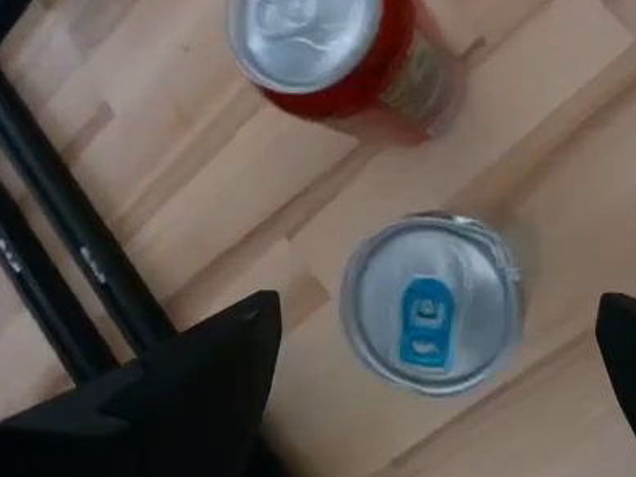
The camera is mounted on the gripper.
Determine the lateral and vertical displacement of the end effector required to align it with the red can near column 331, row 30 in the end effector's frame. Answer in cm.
3.0 cm to the left; 5.7 cm up.

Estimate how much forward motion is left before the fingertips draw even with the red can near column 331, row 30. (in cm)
7.4 cm.

